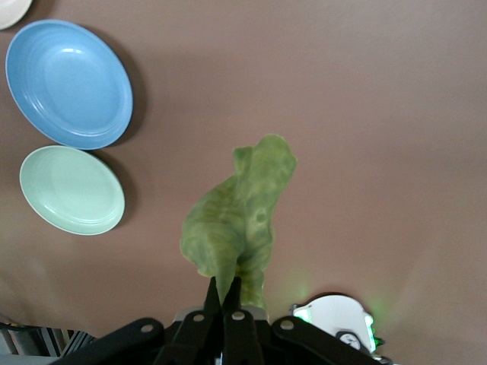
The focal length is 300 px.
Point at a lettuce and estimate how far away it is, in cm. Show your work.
Pixel: (227, 239)
Endpoints: (218, 291), (250, 146)
Apparent size = √((250 − 218)² + (291 − 146)²) = 148 px
Real size ≈ 7.6 cm
Distance from the camera = focal length × real size / apparent size = 300 × 7.6 / 148 = 15.4 cm
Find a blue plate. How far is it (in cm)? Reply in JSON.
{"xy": [70, 84], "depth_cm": 47.8}
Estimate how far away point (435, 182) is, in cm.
52.8
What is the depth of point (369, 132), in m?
0.491
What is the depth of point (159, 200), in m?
0.583
